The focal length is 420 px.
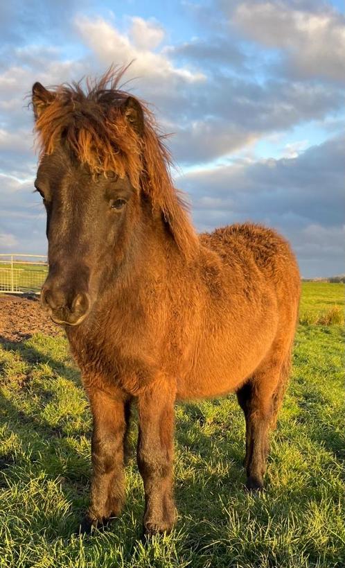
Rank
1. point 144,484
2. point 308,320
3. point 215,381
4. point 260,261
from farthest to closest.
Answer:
point 308,320 → point 260,261 → point 215,381 → point 144,484

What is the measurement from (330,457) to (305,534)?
2122mm

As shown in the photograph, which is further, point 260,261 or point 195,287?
point 260,261

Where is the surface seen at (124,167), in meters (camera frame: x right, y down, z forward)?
(-0.31, -0.75, 2.71)

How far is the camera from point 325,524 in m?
3.18

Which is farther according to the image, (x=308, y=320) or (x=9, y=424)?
(x=308, y=320)

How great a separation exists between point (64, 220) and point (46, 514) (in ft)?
7.78

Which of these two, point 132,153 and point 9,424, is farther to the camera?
point 9,424

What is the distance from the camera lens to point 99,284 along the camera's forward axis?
2748 millimetres

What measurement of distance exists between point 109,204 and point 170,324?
3.35 feet

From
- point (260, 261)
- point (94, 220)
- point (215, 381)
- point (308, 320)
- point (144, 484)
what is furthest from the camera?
point (308, 320)

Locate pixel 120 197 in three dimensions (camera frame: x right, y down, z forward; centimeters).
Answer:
(-34, -56, 273)

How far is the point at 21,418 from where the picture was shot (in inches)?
220

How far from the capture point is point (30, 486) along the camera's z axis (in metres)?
3.62

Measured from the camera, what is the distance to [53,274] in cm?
244

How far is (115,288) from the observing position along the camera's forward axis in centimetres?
296

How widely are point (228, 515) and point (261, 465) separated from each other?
50.9 inches

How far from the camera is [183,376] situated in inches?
135

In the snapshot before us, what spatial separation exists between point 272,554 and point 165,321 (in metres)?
1.71

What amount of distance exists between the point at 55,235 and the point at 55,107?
2.95ft

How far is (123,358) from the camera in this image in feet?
9.77

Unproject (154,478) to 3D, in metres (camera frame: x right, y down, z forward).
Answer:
(-0.13, 1.45, 3.16)

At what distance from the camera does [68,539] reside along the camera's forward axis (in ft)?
10.1
